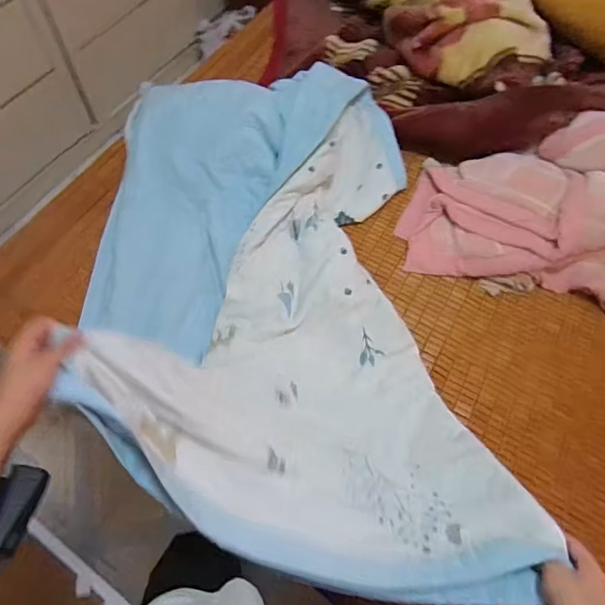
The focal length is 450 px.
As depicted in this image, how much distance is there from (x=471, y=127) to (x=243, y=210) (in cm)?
57.9

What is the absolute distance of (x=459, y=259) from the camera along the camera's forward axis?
3.305ft

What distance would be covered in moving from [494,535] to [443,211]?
689mm

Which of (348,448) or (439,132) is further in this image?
(439,132)

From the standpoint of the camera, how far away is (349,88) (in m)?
1.10

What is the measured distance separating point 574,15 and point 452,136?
620 millimetres

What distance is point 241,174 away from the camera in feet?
3.34

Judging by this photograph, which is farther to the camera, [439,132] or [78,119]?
[78,119]

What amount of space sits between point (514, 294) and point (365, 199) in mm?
381

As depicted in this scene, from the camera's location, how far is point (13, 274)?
3.154ft

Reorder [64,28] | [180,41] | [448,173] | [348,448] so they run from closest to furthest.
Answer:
[348,448] < [448,173] < [64,28] < [180,41]

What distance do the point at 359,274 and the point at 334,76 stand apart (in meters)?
0.50

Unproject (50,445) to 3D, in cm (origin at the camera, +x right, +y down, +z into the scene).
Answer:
(-66.9, 37.7, 117.6)

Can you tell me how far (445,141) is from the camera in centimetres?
112.0

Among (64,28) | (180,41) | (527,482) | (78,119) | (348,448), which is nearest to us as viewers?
(348,448)

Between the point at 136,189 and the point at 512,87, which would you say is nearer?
the point at 136,189

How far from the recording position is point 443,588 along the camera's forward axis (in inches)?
20.92

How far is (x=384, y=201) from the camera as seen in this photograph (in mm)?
1088

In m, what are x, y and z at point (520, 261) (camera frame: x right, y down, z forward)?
(0.449, -0.090, 0.993)

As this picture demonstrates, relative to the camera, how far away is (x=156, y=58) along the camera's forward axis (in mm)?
1791

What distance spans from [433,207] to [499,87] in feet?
1.22

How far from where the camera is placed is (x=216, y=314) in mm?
923

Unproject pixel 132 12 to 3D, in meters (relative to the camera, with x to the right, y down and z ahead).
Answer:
(-0.648, -1.106, 1.599)
